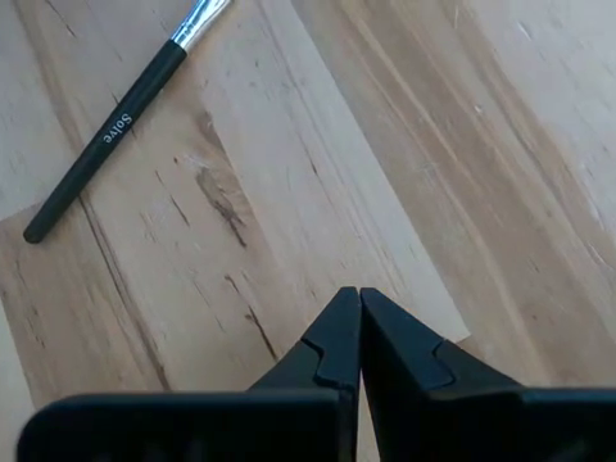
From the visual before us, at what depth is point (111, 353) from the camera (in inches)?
5.35

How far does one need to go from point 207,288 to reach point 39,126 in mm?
89

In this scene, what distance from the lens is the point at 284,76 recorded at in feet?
0.485

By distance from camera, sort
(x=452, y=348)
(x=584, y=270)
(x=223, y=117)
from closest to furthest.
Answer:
1. (x=452, y=348)
2. (x=584, y=270)
3. (x=223, y=117)

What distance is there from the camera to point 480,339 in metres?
0.124

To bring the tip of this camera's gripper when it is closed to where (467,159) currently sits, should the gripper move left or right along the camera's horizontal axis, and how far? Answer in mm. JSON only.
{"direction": "right", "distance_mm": 38}

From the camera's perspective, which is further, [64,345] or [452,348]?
[64,345]

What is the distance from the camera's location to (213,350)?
132mm

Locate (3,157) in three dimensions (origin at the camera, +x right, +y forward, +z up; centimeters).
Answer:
(-11.0, 15.4, 2.7)

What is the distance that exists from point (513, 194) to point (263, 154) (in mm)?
83

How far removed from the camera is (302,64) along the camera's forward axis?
0.485 feet

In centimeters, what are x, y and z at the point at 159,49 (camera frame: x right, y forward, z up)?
(-5.2, 14.9, 6.4)

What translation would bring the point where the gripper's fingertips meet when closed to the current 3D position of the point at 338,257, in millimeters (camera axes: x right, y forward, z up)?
(-5, 25, 11)

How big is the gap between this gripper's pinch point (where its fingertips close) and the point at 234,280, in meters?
0.047

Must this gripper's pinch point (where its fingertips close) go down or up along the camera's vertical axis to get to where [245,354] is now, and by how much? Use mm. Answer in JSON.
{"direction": "down", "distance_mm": 20}

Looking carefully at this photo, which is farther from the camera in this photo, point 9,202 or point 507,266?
point 9,202

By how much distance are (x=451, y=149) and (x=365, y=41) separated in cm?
4.9

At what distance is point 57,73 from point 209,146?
0.068m

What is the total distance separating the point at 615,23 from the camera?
138mm

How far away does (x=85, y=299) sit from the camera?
14.0 cm

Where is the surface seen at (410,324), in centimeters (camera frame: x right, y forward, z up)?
(2.0, 8.2, -1.8)

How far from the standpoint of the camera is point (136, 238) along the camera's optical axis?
14.2 cm

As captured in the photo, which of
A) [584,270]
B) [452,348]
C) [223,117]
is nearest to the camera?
[452,348]

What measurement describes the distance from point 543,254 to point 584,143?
0.131 feet

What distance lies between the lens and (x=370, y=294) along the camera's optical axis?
10.0 cm

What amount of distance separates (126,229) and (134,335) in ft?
0.117

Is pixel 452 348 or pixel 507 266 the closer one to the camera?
pixel 452 348
